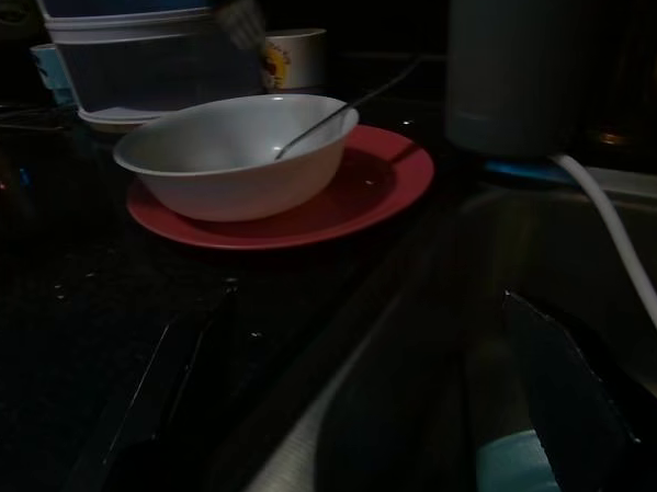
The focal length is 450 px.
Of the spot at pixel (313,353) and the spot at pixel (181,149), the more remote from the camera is the spot at pixel (181,149).
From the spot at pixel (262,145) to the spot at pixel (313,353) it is 7.9 inches.
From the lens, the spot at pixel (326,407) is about 8.5 inches away.
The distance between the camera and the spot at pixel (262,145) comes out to 14.1 inches.
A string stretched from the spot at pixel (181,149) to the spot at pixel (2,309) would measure 6.4 inches.
